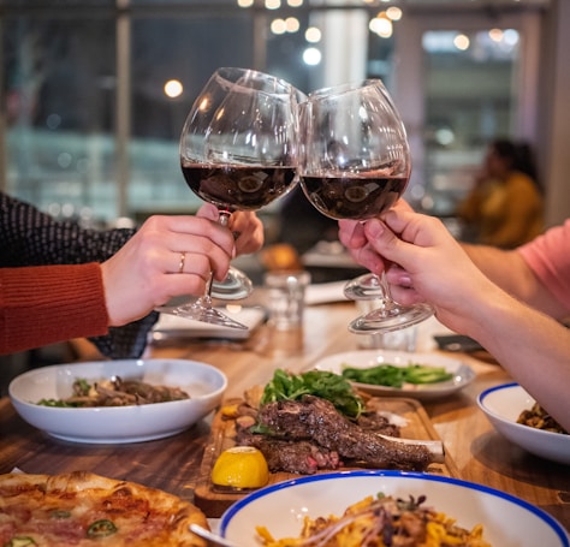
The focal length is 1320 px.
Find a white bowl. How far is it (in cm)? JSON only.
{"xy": [117, 417], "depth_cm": 130.0}
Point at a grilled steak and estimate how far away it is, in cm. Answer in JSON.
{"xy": [333, 436], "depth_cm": 124.1}
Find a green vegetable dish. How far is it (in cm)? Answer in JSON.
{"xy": [396, 374], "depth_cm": 152.8}
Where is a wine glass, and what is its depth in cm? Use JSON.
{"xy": [238, 159], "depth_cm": 121.4}
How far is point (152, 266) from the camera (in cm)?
122.0
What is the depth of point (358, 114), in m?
1.198
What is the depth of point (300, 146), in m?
1.212
